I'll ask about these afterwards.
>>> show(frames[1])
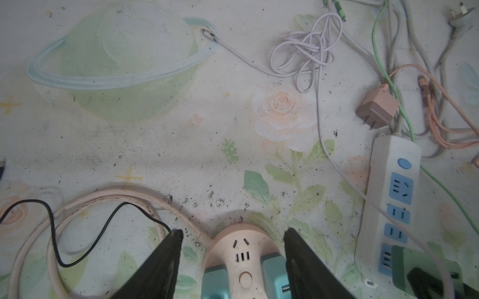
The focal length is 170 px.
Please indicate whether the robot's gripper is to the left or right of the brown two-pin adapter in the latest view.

left

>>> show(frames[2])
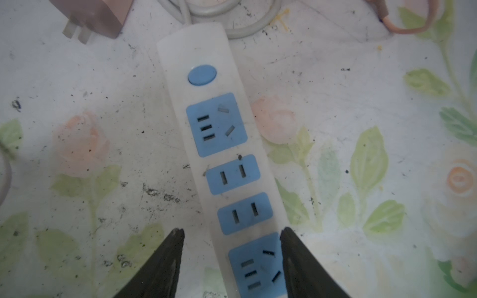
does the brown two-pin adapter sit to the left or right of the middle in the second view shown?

left

